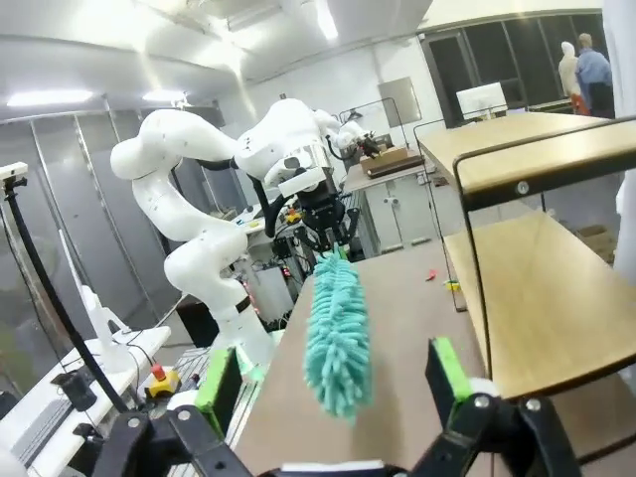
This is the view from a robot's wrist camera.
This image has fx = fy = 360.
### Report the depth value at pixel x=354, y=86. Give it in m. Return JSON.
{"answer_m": 5.56}

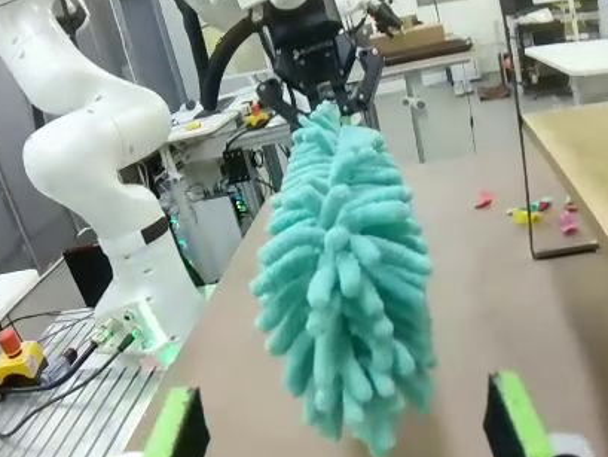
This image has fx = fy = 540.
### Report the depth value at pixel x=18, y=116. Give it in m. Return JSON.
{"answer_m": 3.66}

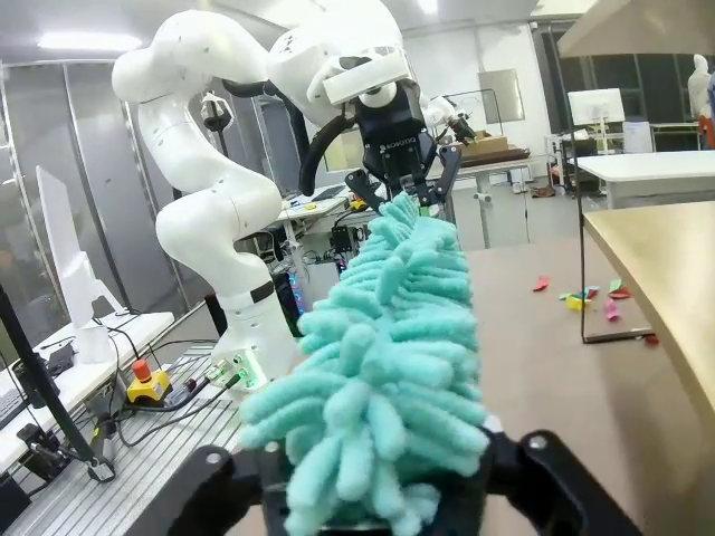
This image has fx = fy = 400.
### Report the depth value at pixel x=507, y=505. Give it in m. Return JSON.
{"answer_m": 0.27}

